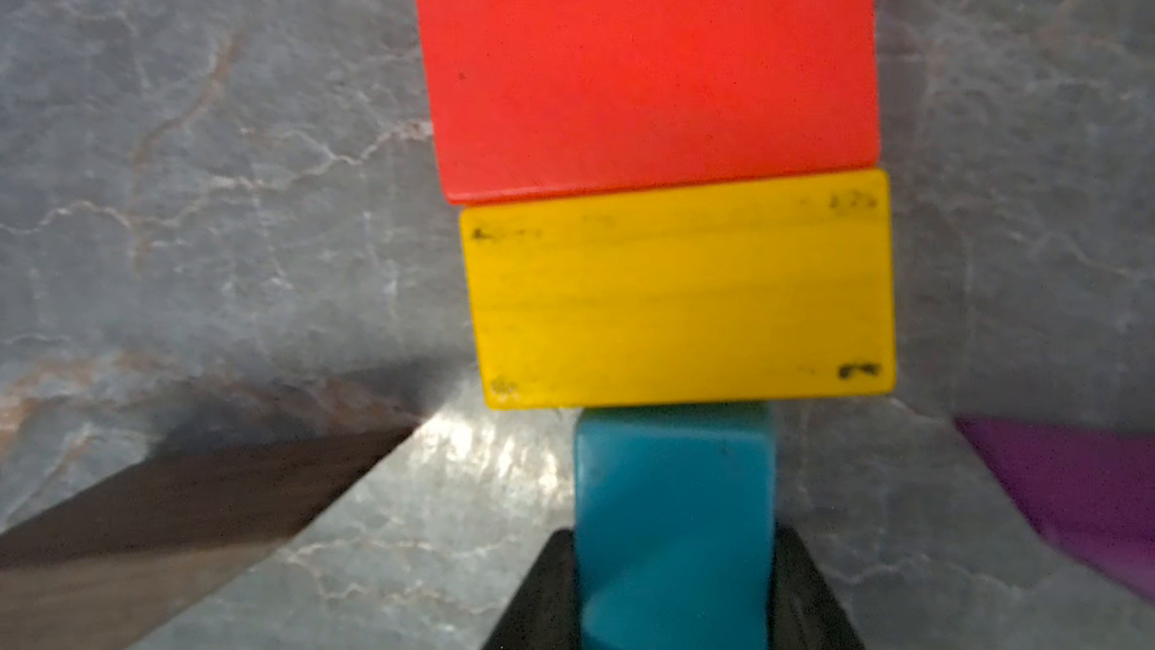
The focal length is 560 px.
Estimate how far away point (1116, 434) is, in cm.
8.6
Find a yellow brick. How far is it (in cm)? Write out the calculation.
Pixel: (693, 293)
Endpoints: (471, 312), (891, 280)
Span in the image = sqrt((891 - 471)^2 + (312 - 280)^2) = 421 px
Physical span ≈ 5.7 cm
Depth = focal length * physical span / span in the image = 560 * 5.7 / 421 = 7.6 cm
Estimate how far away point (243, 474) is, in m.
0.092
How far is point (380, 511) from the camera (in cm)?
10.4
